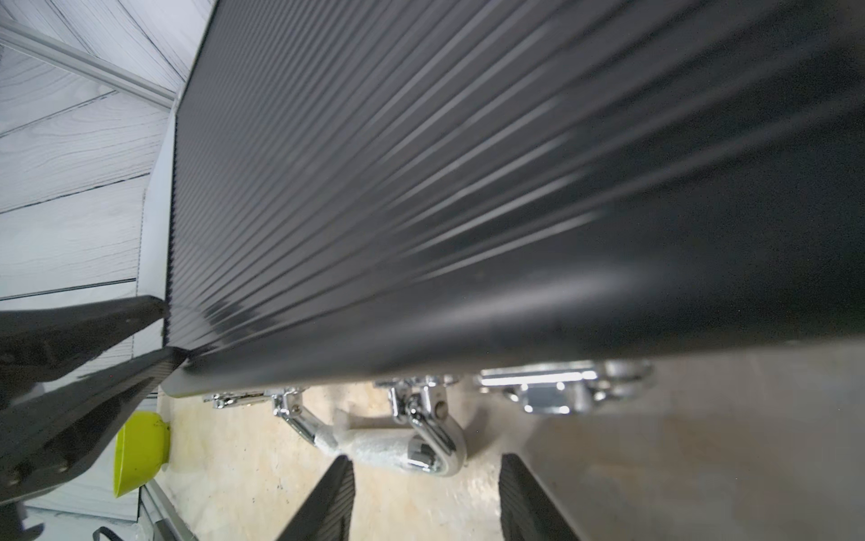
Q1. Relative to my gripper, is the chrome handle near (396,444) on the left or the right?
(a) right (b) left
A1. b

Q2. Distance of the chrome handle near (396,444) from the lens?
(a) 12.4 cm (b) 19.6 cm (c) 30.9 cm (d) 7.9 cm
A2. a

